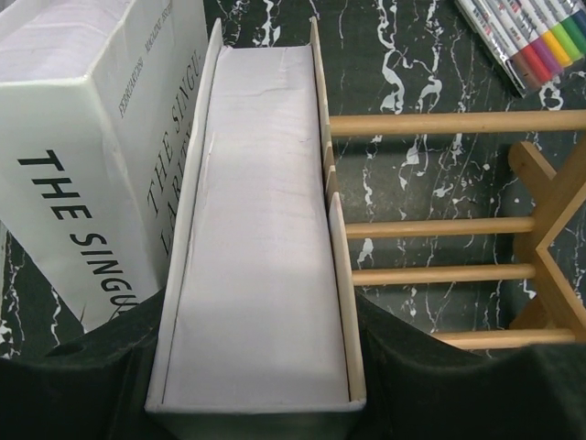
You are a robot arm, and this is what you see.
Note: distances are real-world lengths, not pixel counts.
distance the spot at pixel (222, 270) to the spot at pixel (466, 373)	6 centimeters
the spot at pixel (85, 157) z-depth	9 centimeters
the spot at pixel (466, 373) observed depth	6 centimeters
